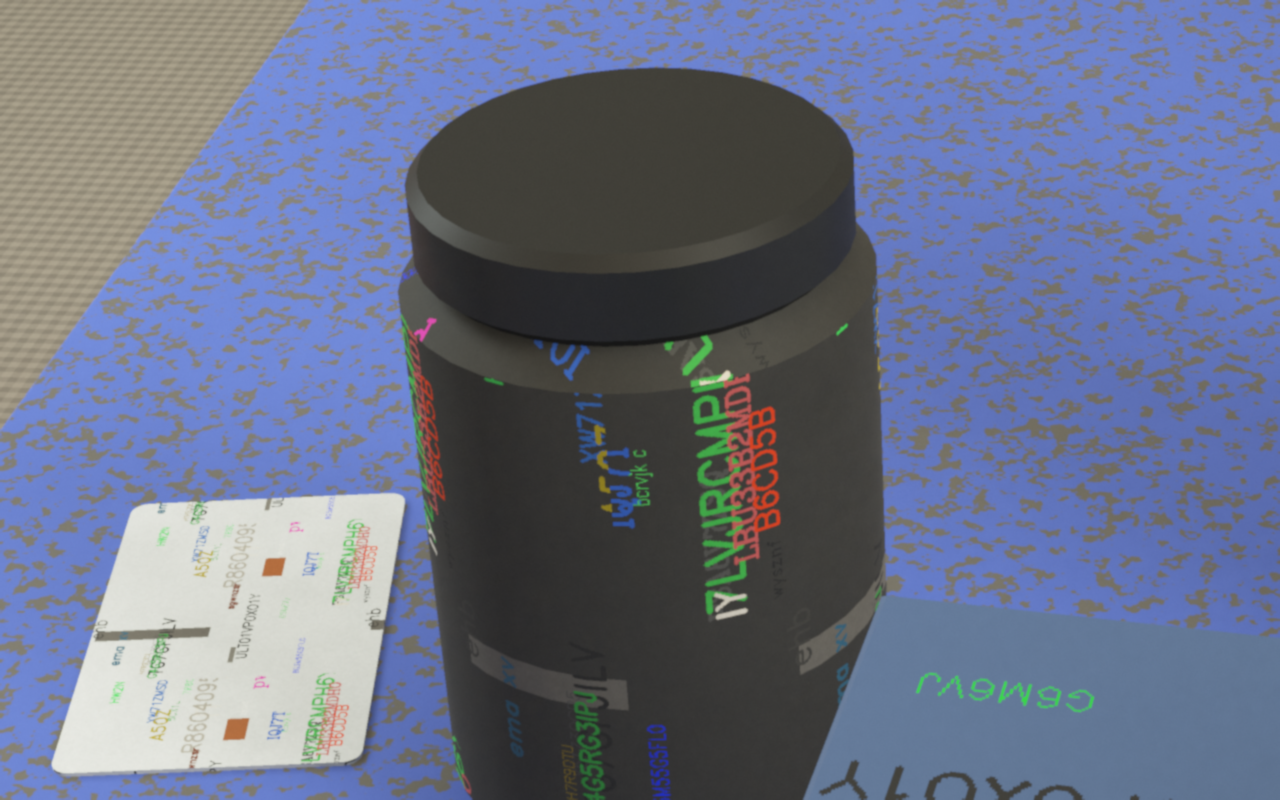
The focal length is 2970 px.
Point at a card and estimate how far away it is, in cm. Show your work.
Pixel: (236, 638)
Opposite edges: (91, 640), (383, 628)
Apparent span = sqrt((383 - 91)^2 + (640 - 628)^2) = 292 px
Actual span: about 5.4 cm
Distance from the camera = focal length * actual span / apparent span = 2970 * 5.4 / 292 = 54.9 cm
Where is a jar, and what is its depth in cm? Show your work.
Pixel: (645, 433)
Opposite edges: (416, 442), (881, 428)
Apparent span = sqrt((881 - 416)^2 + (442 - 428)^2) = 465 px
Actual span: about 7.1 cm
Distance from the camera = focal length * actual span / apparent span = 2970 * 7.1 / 465 = 45.3 cm
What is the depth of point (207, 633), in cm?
54.4
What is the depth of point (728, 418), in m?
0.430
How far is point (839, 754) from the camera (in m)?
0.312
